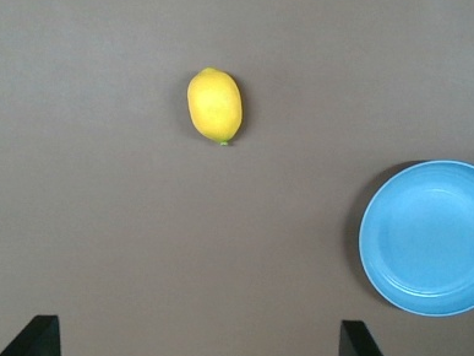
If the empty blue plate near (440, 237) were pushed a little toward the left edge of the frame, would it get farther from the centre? no
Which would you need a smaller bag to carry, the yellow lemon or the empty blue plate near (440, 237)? the yellow lemon
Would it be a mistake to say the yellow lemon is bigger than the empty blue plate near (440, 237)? yes
